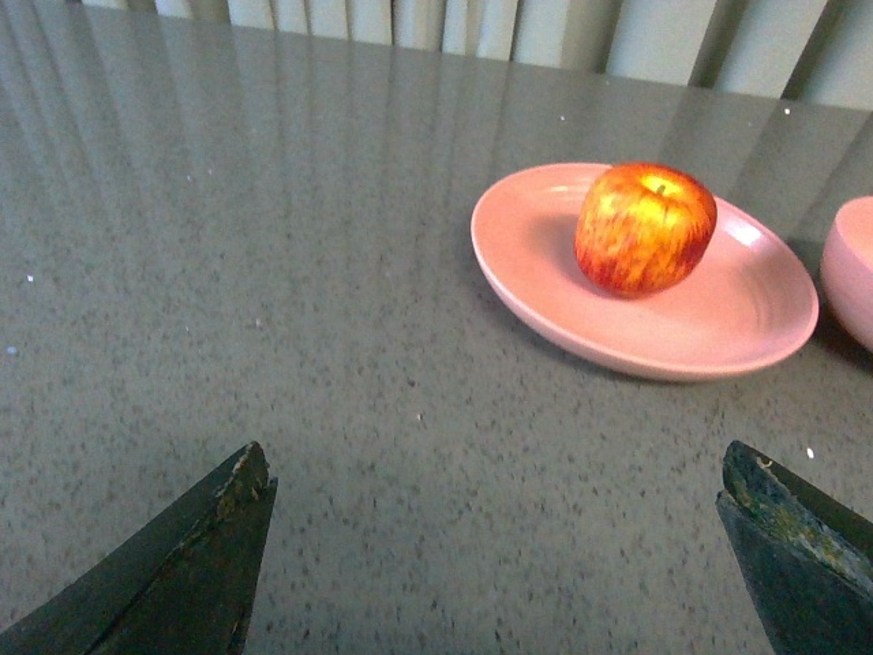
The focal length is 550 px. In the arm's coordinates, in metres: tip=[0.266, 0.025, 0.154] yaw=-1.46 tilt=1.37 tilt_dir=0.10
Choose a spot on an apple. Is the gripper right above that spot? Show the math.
Apple: pixel (644, 227)
Spot straight below the gripper: below the picture
Error right in the picture ≈ 0.099 m
Error up in the picture ≈ 0.176 m
Picture right, in the arm's axes = (cos(yaw), sin(yaw)) = (cos(-1.46), sin(-1.46)) = (0.111, -0.994)
Picture up, in the arm's axes = (-sin(yaw), cos(yaw)) = (0.994, 0.111)
Move = error right · picture right + error up · picture up = 0.099 · (0.111, -0.994) + 0.176 · (0.994, 0.111) = (0.186, -0.079) m
New position = tip + move = (0.266, 0.025) + (0.186, -0.079) = (0.452, -0.054) m
Distance to move = √(0.186² + (-0.079)²) = 0.202 m
Lined up (within 0.02 m)? 0.202 ≥ 0.02, so no
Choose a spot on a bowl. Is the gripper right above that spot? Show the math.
Bowl: pixel (853, 266)
Spot straight below the gripper: below the picture
Error right in the picture ≈ 0.211 m
Error up in the picture ≈ 0.171 m
Picture right, in the arm's axes = (cos(yaw), sin(yaw)) = (cos(-1.46), sin(-1.46)) = (0.111, -0.994)
Picture up, in the arm's axes = (-sin(yaw), cos(yaw)) = (0.994, 0.111)
Move = error right · picture right + error up · picture up = 0.211 · (0.111, -0.994) + 0.171 · (0.994, 0.111) = (0.193, -0.191) m
New position = tip + move = (0.266, 0.025) + (0.193, -0.191) = (0.459, -0.166) m
Distance to move = √(0.193² + (-0.191)²) = 0.272 m
Lined up (within 0.02 m)? 0.272 ≥ 0.02, so no
